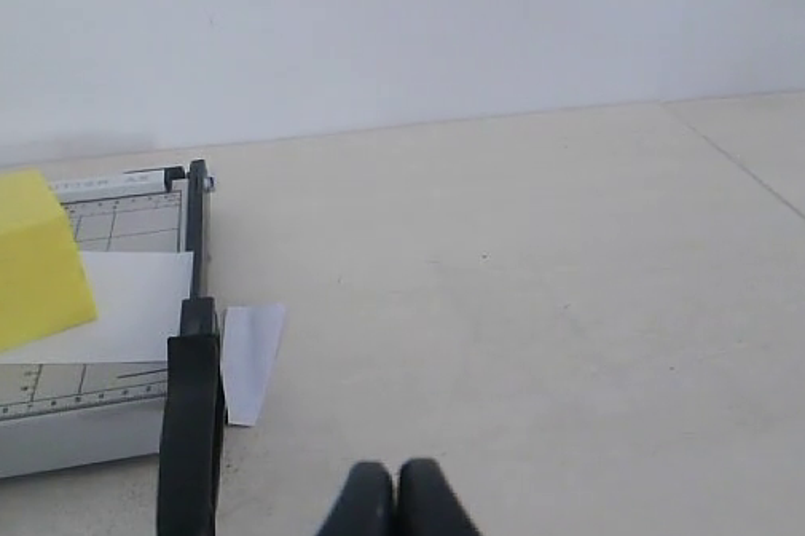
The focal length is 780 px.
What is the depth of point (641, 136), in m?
0.632
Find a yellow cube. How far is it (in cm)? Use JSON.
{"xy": [2, 262], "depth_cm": 35.7}
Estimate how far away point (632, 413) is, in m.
0.377
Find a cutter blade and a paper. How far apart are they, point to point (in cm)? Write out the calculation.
Cutter blade: at (193, 404), depth ≈ 29.9 cm
Paper: at (131, 303), depth ≈ 40.6 cm
Gap across the image ≈ 7.1 cm
Depth gap = 40.6 - 29.9 = 10.7 cm
Total distance = √(gap across the image² + depth gap²) = √(7.1² + 10.7²) = 12.8 cm
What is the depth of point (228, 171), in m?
0.612
